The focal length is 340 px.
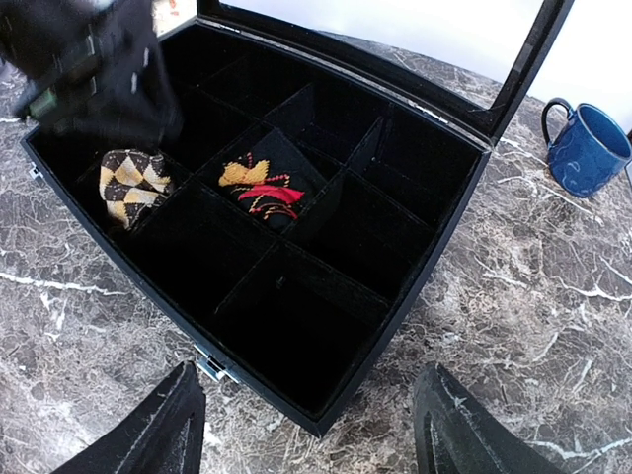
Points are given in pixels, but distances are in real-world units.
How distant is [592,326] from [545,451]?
0.14 meters

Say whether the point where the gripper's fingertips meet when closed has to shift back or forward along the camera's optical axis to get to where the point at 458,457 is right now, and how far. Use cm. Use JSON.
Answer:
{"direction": "back", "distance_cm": 3.3}

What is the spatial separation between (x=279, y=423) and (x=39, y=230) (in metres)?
0.30

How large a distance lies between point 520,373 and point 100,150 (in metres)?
0.42

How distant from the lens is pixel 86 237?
0.893ft

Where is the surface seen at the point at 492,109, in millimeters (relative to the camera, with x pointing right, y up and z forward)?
(151, 103, 233)

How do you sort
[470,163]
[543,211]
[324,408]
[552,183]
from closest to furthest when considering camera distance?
1. [324,408]
2. [470,163]
3. [543,211]
4. [552,183]

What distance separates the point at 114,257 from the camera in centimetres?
18.3

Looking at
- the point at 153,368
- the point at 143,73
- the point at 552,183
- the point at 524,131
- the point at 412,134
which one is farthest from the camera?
the point at 524,131

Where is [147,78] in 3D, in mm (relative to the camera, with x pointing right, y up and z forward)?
(-99, 98, 179)

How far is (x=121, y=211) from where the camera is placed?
0.23 m

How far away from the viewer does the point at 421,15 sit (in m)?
0.40

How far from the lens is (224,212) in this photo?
0.24 metres

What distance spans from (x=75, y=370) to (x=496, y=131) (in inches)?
15.28

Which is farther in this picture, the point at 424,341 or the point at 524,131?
the point at 524,131

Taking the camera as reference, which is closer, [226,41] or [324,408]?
[324,408]

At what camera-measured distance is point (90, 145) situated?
26.9cm

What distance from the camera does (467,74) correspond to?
0.43 metres

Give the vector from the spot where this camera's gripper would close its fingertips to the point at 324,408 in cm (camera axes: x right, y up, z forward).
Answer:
(0.8, -3.3, 5.8)

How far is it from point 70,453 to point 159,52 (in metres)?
0.30

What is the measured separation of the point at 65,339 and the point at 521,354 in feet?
1.26

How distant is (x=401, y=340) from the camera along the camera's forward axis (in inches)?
9.52

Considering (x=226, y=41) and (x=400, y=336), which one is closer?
(x=400, y=336)

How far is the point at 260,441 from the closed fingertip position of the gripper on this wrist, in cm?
14.4

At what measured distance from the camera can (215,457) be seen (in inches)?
7.62

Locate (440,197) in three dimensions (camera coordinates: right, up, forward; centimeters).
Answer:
(12.7, 3.5, 30.1)

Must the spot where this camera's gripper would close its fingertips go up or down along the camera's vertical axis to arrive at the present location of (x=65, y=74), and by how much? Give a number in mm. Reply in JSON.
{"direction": "up", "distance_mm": 134}
